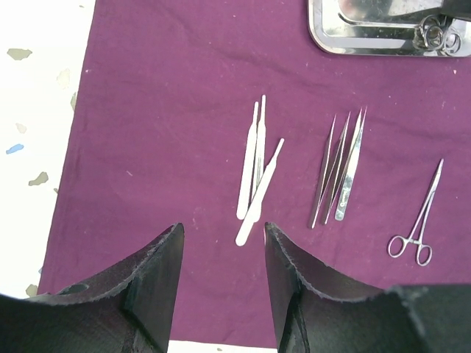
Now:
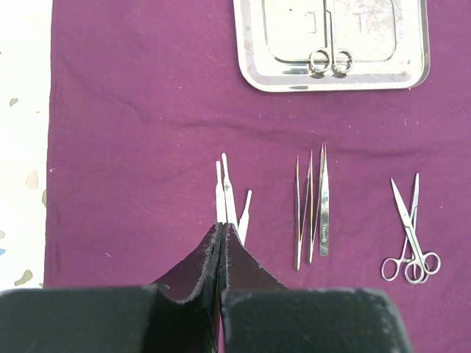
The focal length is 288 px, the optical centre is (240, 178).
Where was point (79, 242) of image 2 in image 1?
[102, 153]
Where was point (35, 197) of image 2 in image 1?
[64, 97]
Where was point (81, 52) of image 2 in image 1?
out of view
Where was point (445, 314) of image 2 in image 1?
hidden
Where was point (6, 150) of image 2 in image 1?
[42, 39]
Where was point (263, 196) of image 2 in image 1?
[293, 148]
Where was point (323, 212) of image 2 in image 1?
[348, 176]
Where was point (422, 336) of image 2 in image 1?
hidden
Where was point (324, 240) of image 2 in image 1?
[342, 204]
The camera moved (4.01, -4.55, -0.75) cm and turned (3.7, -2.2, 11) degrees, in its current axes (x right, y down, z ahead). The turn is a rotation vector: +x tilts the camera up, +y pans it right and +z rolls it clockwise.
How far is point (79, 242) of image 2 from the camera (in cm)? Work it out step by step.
Same point in image 1: (102, 153)
Lens distortion: small
With the camera's turn undone = (102, 153) rotated by (-3.7, 2.2, -11) degrees = (115, 197)
Disparity in y = 197 - 242 = -45 px
Pixels from centre = 197 - 178 = 19 px
Depth = (focal length · move down - pixels from centre · move ahead) / disparity = (288 · (-4.55) - 19 · (-0.75)) / (-45) = (-1310.4 - (-14.25)) / (-45) = -1296.15 / (-45) = 28.8 cm
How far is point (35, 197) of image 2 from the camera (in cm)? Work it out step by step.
Same point in image 1: (64, 97)
Lens distortion: small
With the camera's turn undone = (64, 97) rotated by (-3.7, 2.2, -11) degrees = (71, 151)
Disparity in y = 151 - 197 = -46 px
Pixels from centre = 151 - 178 = -27 px
Depth = (focal length · move down - pixels from centre · move ahead) / disparity = (288 · (-4.55) - (-27) · (-0.75)) / (-46) = (-1310.4 - 20.25) / (-46) = -1330.65 / (-46) = 28.9 cm
